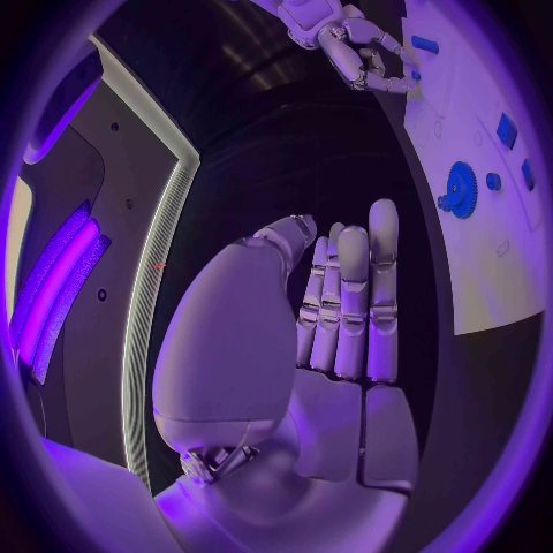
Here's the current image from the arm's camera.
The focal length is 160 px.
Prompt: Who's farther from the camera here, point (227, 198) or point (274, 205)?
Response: point (227, 198)

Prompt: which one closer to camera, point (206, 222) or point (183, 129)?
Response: point (206, 222)

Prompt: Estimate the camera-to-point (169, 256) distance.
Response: 1.355 m

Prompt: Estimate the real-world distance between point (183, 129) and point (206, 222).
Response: 1.410 m

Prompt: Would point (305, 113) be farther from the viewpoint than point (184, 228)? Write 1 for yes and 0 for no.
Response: 0

